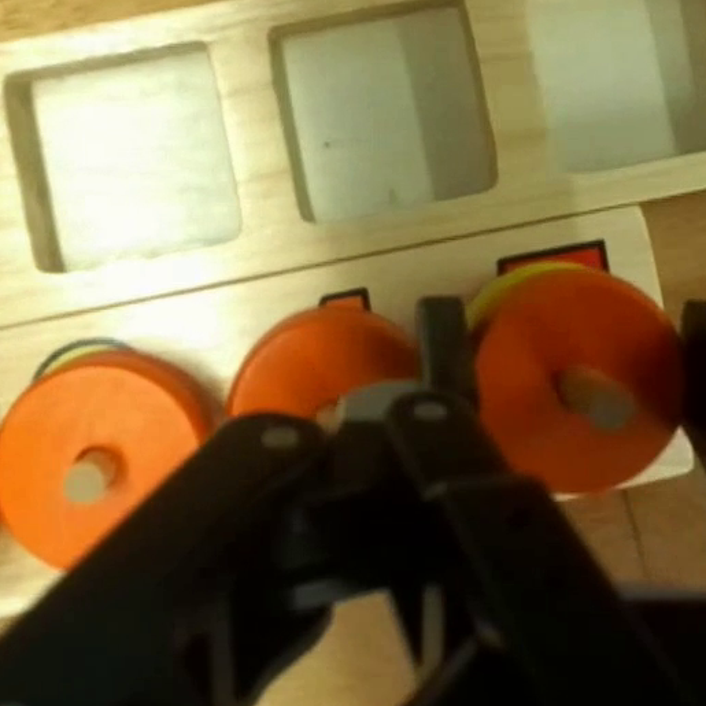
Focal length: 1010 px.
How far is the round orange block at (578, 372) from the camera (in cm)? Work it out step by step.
Real span ≈ 3.7 cm
Edges: (571, 265), (587, 492)
Span in pixels = √((587 - 571)² + (492 - 265)²) = 228 px
Depth = focal length · real span / span in pixels = 1010 · 3.7 / 228 = 16.4 cm
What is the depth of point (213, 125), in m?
0.196
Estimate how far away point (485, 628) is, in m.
0.086
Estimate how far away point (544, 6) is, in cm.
19.7
